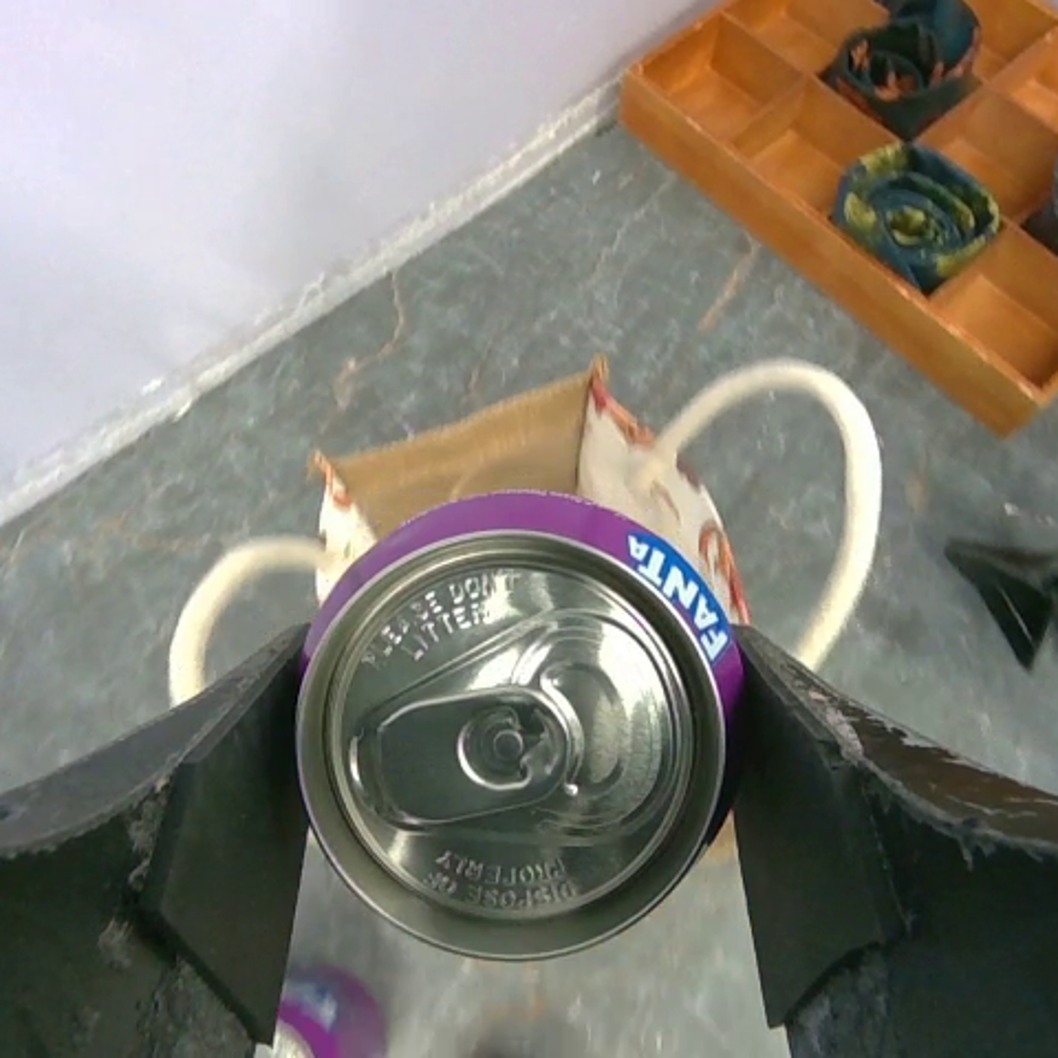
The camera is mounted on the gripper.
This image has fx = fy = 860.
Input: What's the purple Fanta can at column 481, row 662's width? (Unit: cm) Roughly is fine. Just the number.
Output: 5
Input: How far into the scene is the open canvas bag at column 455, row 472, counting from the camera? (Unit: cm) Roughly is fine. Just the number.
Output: 37
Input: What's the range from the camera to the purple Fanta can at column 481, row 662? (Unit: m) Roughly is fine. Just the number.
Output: 0.11
